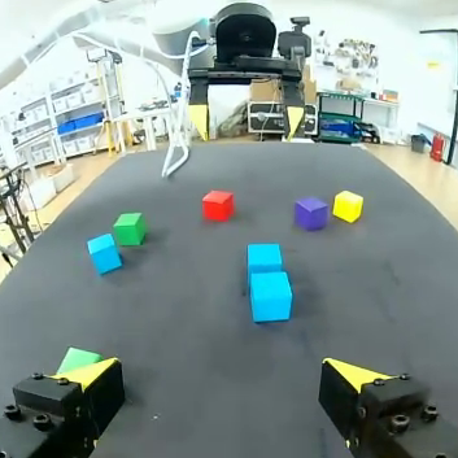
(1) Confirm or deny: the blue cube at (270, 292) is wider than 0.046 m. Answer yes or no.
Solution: no
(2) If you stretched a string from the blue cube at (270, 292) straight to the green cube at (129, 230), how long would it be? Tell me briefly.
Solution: Looks like 0.196 m.
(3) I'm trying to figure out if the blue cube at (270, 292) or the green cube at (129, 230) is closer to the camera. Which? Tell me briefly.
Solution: Should be the blue cube.
